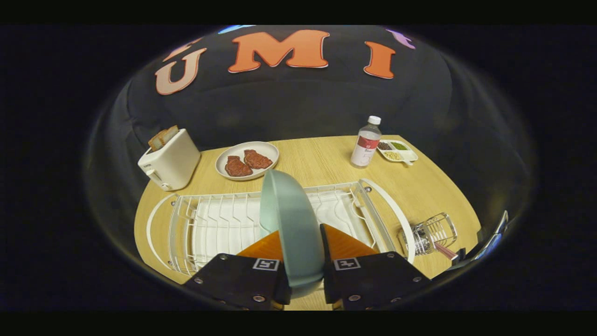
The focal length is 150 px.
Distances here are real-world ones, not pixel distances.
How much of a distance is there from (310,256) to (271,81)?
0.56 metres

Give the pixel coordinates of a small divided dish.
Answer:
(399, 150)

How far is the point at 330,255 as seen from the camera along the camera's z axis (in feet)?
0.28

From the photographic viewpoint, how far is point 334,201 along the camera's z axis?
1.104ft

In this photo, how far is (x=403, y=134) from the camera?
2.097 ft

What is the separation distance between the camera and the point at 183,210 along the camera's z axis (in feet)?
1.00

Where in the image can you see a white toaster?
(170, 161)

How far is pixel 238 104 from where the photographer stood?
0.48 meters

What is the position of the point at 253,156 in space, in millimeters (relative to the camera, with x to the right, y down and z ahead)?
(-155, -63, 460)

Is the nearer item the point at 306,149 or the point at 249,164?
the point at 249,164

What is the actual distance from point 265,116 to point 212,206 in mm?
413

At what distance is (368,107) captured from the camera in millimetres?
534

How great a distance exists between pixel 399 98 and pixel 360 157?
17.42 inches

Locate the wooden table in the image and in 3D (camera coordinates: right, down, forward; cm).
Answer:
(322, 161), at (5.9, -4.4, 45.2)

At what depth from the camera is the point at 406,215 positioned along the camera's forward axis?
294 millimetres

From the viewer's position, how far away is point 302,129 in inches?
23.50

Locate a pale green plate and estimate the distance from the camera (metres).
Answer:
(292, 224), 0.091 metres

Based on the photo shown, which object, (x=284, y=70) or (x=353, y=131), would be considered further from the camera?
(x=353, y=131)

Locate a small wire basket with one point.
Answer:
[431,233]

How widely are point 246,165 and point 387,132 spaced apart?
636 mm

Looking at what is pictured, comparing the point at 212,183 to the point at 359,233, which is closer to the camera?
the point at 359,233

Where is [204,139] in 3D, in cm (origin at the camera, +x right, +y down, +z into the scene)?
(-43.9, -17.9, 56.6)

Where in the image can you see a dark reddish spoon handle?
(445, 251)
